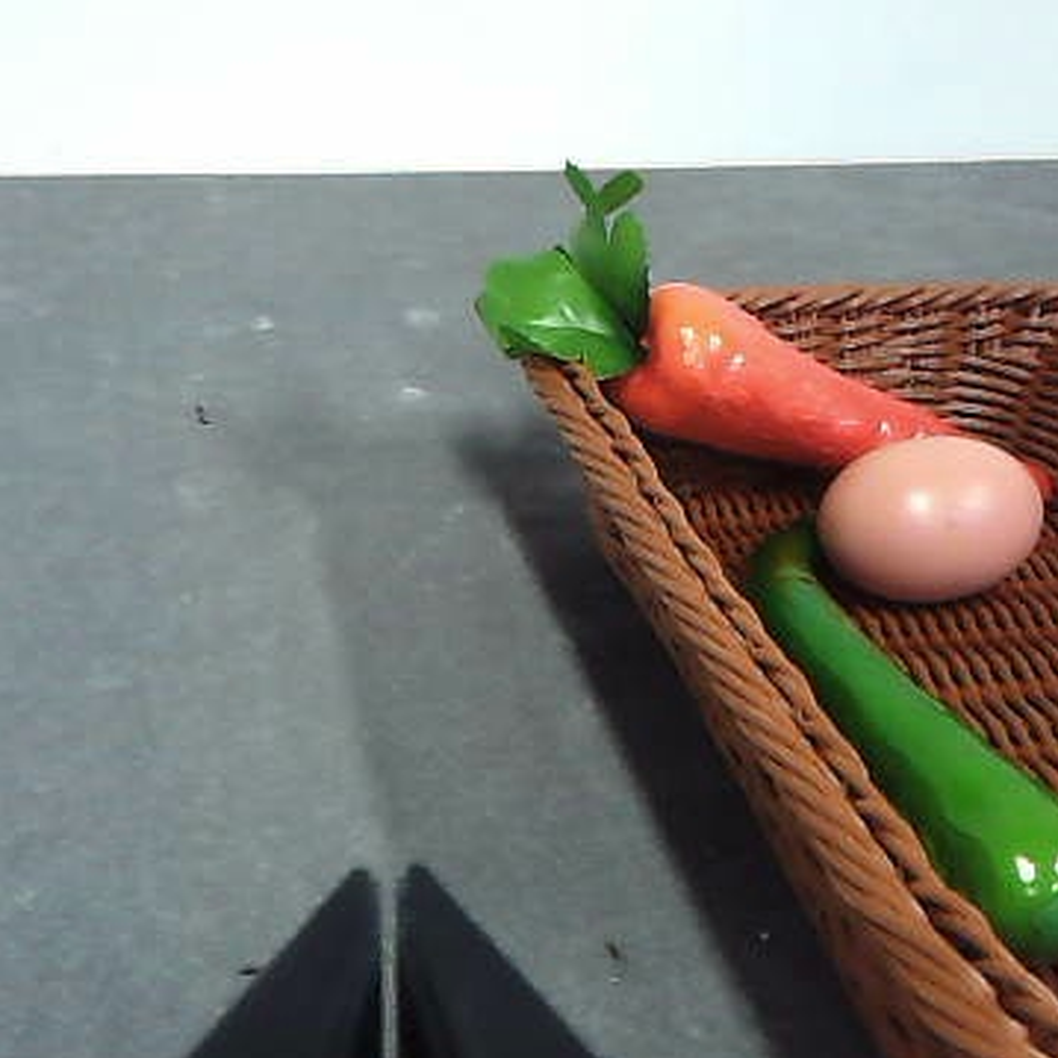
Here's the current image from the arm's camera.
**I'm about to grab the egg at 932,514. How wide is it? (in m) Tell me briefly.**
About 0.056 m, judging by the image.

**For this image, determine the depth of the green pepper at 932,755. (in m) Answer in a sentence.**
It's roughly 0.264 m from the lens.

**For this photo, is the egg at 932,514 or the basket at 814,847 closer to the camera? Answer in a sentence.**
That's the basket.

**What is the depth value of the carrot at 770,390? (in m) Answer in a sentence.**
I'd estimate 0.376 m.

